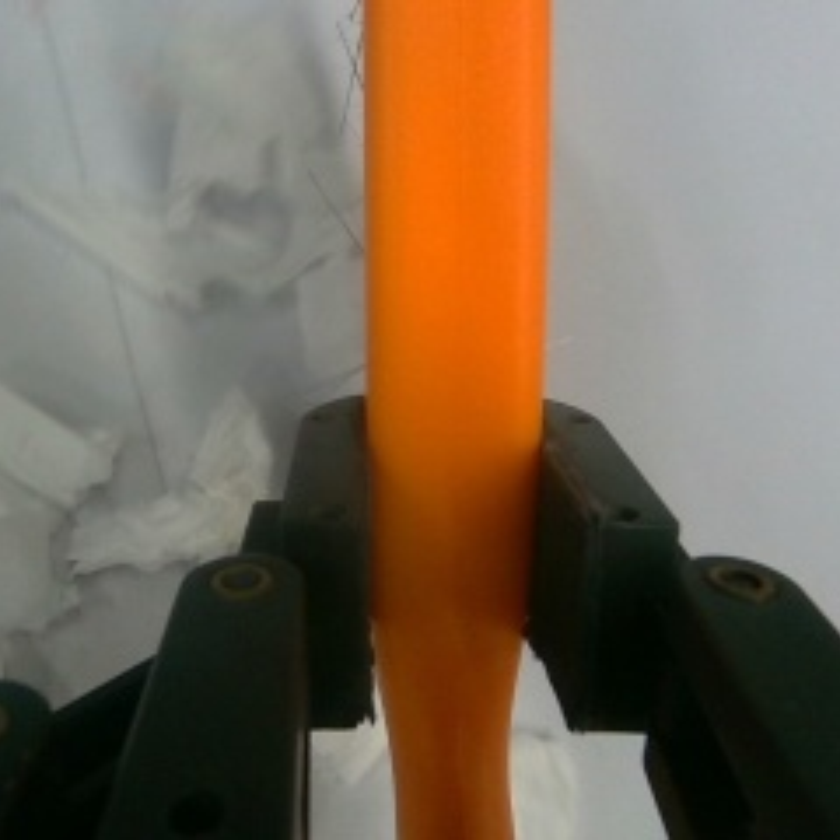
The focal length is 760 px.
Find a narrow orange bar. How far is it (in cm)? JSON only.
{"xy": [456, 50], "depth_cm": 8.1}
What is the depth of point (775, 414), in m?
0.203
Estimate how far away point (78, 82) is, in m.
0.181
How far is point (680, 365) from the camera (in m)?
0.199
